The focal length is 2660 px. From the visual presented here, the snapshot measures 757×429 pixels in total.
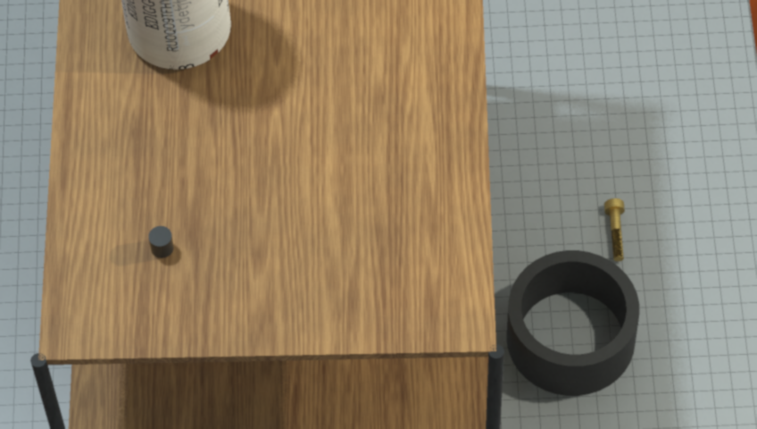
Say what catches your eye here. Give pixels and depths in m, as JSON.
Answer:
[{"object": "bolt", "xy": [614, 214], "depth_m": 2.001}, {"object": "cap", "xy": [161, 241], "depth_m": 1.649}]

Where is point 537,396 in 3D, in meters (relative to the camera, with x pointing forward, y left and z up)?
(1.939, -0.116, -0.132)

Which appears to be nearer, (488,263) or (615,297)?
(488,263)

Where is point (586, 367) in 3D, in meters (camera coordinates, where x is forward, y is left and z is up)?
(1.900, -0.148, -0.109)

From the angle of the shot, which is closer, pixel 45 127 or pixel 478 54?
pixel 478 54

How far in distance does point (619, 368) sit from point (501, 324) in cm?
9.7

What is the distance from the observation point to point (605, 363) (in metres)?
1.904

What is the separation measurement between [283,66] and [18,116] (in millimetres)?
402

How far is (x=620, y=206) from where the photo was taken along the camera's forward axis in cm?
200.2

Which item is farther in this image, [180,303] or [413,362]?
[413,362]

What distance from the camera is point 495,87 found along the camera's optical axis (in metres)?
2.073

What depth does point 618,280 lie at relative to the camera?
1.931 meters

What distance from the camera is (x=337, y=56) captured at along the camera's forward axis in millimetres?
1733

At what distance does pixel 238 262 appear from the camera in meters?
1.658

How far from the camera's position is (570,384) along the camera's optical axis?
1.923 m

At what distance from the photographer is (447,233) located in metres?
1.666

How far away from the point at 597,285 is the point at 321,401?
284mm

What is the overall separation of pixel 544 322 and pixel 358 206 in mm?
334
